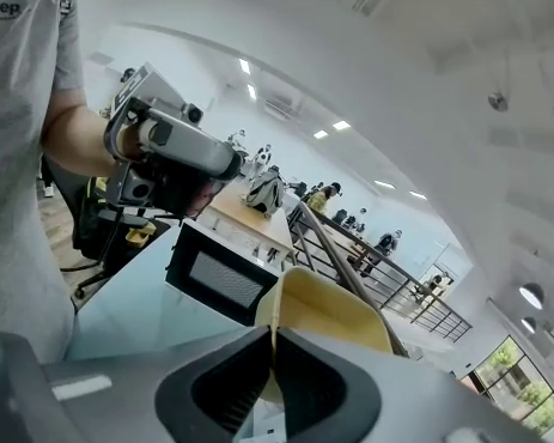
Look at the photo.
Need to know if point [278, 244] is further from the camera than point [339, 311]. Yes
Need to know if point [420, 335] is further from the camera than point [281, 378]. Yes
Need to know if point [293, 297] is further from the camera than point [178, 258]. No
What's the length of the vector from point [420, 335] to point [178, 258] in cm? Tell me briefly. approx 546.2 centimeters
